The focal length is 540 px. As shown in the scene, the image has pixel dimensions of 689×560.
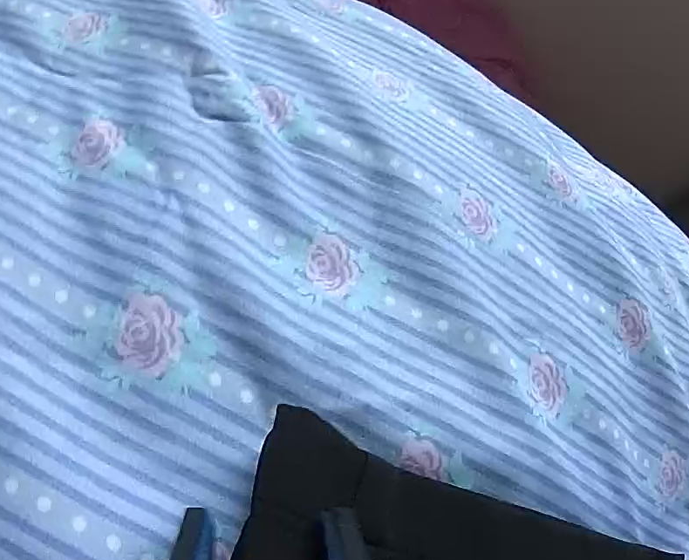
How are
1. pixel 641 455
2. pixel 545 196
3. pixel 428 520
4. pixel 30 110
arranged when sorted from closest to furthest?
pixel 428 520
pixel 30 110
pixel 641 455
pixel 545 196

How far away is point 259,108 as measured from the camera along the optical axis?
0.187 metres

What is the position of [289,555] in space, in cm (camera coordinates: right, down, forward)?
(-1.2, 6.4, 11.3)

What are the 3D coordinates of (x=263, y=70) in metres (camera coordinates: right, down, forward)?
(-0.028, -0.083, 0.198)

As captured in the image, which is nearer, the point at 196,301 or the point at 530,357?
the point at 196,301

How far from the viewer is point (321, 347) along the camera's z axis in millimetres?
151

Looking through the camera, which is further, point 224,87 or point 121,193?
point 224,87

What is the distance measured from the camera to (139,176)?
15.6cm

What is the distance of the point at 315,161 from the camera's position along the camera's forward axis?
0.183 metres

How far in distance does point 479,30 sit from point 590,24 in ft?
0.795

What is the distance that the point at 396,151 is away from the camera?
7.80 inches

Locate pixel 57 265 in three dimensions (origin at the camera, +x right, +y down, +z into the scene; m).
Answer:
(-0.079, -0.007, 0.135)

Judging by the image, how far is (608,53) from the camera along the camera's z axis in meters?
0.925

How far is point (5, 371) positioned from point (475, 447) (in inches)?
5.33

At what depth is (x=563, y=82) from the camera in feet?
3.372

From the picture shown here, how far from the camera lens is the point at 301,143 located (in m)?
0.186

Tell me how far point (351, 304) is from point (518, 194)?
0.334 feet

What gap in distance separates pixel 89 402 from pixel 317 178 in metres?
0.103

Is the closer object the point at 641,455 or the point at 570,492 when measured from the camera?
the point at 570,492

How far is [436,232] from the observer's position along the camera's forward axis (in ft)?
0.614

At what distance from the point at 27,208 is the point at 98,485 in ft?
0.276

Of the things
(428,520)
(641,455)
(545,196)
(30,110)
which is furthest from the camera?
(545,196)

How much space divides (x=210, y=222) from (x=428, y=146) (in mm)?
96
